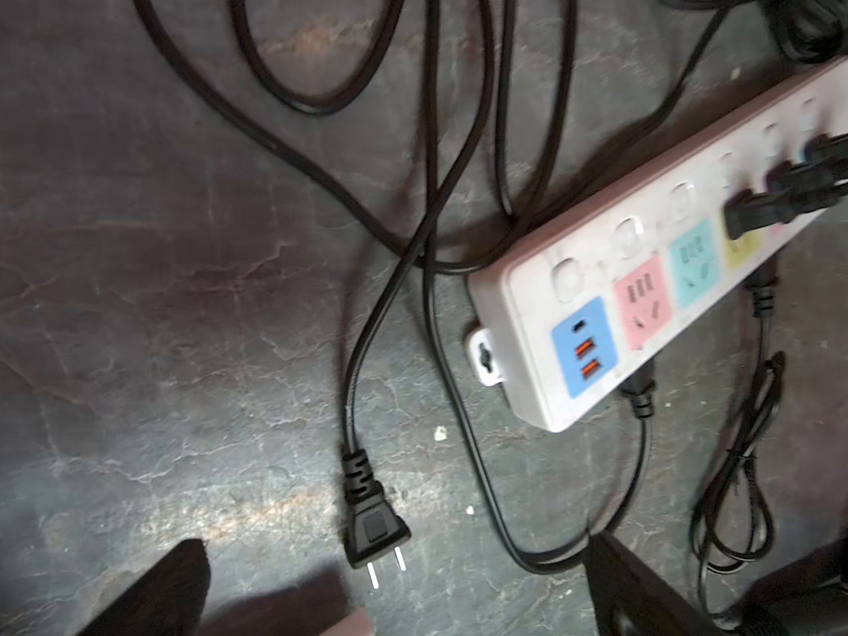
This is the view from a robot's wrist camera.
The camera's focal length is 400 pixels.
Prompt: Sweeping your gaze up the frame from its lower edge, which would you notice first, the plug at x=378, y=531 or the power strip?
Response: The plug

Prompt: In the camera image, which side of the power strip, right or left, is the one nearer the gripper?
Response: Left

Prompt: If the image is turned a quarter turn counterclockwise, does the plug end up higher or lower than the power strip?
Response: Lower

